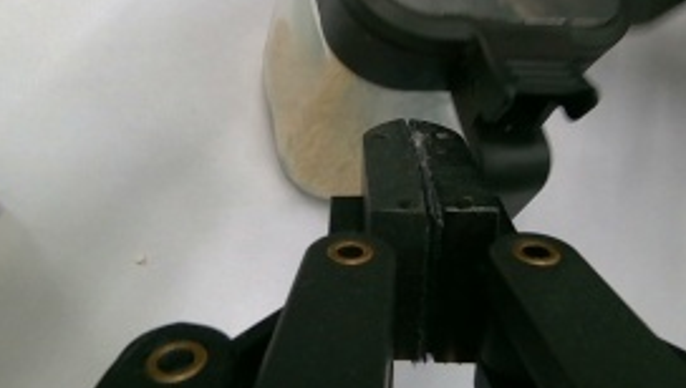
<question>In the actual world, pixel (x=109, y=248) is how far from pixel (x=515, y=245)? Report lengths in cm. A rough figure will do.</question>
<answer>12 centimeters</answer>
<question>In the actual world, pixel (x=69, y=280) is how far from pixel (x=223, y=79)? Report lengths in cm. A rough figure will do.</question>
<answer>8 centimeters</answer>
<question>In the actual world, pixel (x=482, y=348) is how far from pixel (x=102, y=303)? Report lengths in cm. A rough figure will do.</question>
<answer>11 centimeters</answer>
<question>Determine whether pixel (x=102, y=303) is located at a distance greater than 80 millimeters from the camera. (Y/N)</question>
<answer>Y</answer>
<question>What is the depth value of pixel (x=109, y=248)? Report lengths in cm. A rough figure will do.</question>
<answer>16 centimeters</answer>
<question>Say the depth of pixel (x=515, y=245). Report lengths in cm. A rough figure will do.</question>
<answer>8 centimeters</answer>
